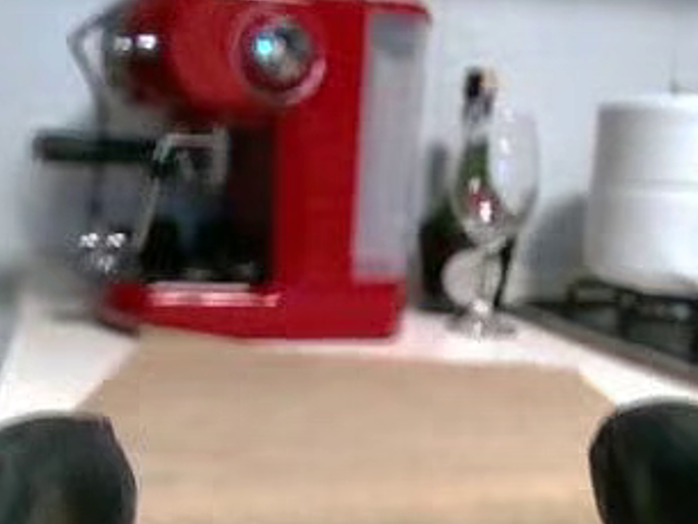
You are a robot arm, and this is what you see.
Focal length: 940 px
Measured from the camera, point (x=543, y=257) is 105.3 cm away.
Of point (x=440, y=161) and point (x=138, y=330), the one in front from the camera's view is point (x=138, y=330).
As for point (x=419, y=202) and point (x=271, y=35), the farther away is point (x=419, y=202).
